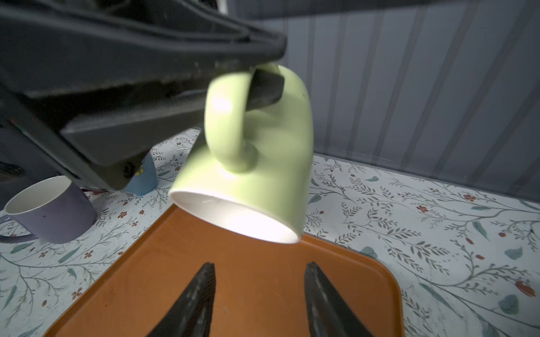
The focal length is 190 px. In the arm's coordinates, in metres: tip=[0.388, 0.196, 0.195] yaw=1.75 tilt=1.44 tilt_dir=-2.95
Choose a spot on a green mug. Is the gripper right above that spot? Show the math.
Green mug: at (244, 180)
Where the gripper would land: (262, 273)
Gap right in the image ≈ -0.004 m
Gap up in the image ≈ 0.003 m
Image right, in the arm's axes = (cos(yaw), sin(yaw)) = (cos(1.75), sin(1.75)) = (-0.178, 0.984)
Image up, in the arm's axes = (-sin(yaw), cos(yaw)) = (-0.984, -0.178)
Move = gap right * image right + gap up * image up = -0.004 * (-0.178, 0.984) + 0.003 * (-0.984, -0.178) = (-0.002, -0.004) m
New position = tip + move = (0.388, 0.196) + (-0.002, -0.004) = (0.386, 0.192) m
Length of the move = sqrt((-0.002)^2 + (-0.004)^2) = 0.004 m
Lined up (within 0.02 m)? 0.004 < 0.02, so yes
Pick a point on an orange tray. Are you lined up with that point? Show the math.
Orange tray: at (259, 302)
Where the gripper would land: (262, 273)
Gap right in the image ≈ -0.016 m
Gap up in the image ≈ 0.057 m (measured parallel to the ground, though from here the point appears below the landing spot)
Image right, in the arm's axes = (cos(yaw), sin(yaw)) = (cos(1.75), sin(1.75)) = (-0.178, 0.984)
Image up, in the arm's axes = (-sin(yaw), cos(yaw)) = (-0.984, -0.178)
Move = gap right * image right + gap up * image up = -0.016 * (-0.178, 0.984) + 0.057 * (-0.984, -0.178) = (-0.053, -0.026) m
New position = tip + move = (0.388, 0.196) + (-0.053, -0.026) = (0.335, 0.170) m
Length of the move = sqrt((-0.053)^2 + (-0.026)^2) = 0.059 m
Lined up (within 0.02 m)? 0.059 >= 0.02, so no
